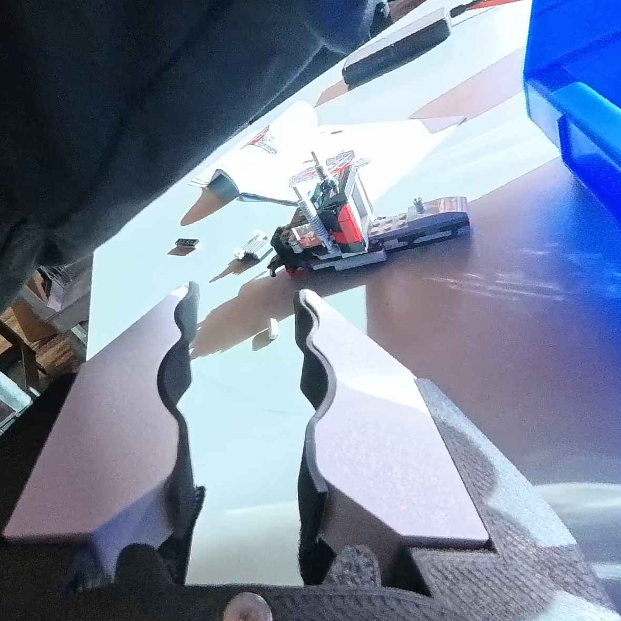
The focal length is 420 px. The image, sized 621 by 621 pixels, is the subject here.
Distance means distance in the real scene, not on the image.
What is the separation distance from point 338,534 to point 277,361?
0.18 m

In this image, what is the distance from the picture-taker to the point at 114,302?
1.381 ft

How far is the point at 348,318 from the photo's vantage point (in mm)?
255

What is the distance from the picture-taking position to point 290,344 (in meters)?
0.26

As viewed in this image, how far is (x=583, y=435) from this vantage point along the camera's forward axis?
0.528ft

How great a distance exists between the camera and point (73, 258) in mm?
79

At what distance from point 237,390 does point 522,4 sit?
20.69 inches

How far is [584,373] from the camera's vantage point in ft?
0.58

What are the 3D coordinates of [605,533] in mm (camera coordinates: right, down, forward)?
(85, 67, 138)

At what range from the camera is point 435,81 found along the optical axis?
1.514 ft

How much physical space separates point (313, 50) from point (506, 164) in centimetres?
23.8

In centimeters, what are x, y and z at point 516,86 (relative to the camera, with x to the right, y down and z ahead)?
(15.7, -17.6, 37.4)

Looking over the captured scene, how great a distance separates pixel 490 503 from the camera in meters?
0.07

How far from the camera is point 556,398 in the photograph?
17.4 cm

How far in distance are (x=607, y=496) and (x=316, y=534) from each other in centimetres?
9.6

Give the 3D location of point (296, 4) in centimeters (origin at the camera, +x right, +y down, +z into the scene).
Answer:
(-0.3, -4.7, 6.8)
